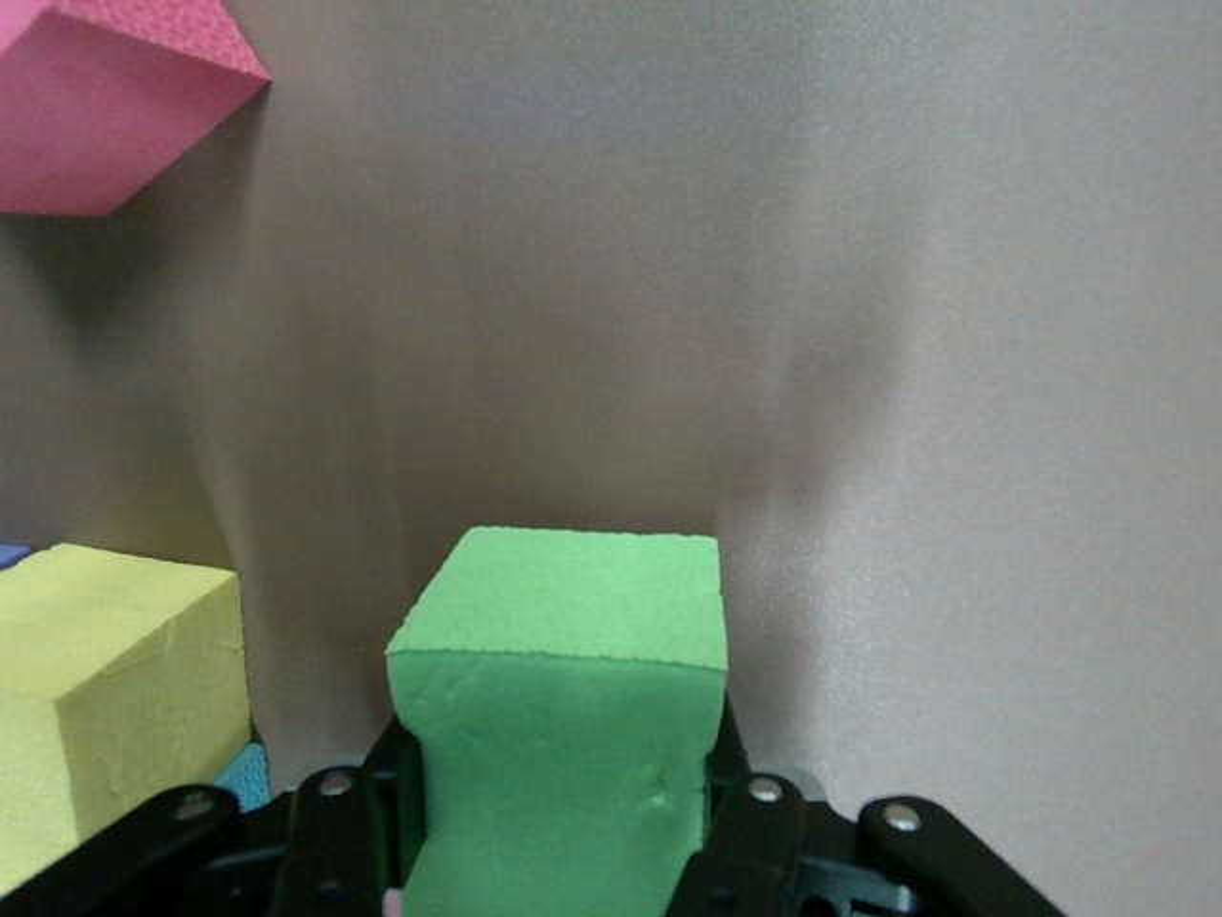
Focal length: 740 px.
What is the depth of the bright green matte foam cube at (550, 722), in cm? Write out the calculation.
Actual size ≈ 5.7 cm
Edges: (405, 722), (718, 722)
Size in the image = 718 - 405 = 313 px
Depth = focal length × actual size / size in the image = 740 × 5.7 / 313 = 13.5 cm
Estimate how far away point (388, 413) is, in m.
0.193
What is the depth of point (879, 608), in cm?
18.8
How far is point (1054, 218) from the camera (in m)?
0.156
